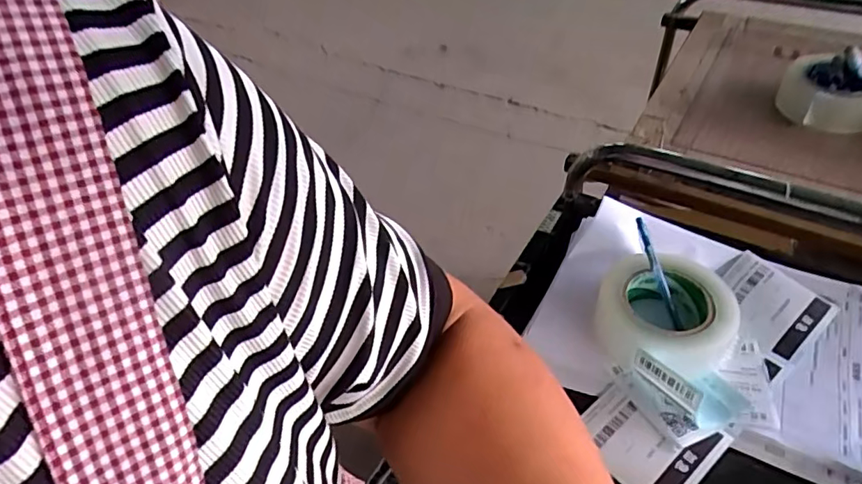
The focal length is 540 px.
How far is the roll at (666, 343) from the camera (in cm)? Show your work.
Edges: (593, 318), (741, 318)
Real span ≈ 14.4 cm
Span in pixels = 741 - 593 = 148 px
Depth = focal length · real span / span in pixels = 540 · 14.4 / 148 = 52.5 cm
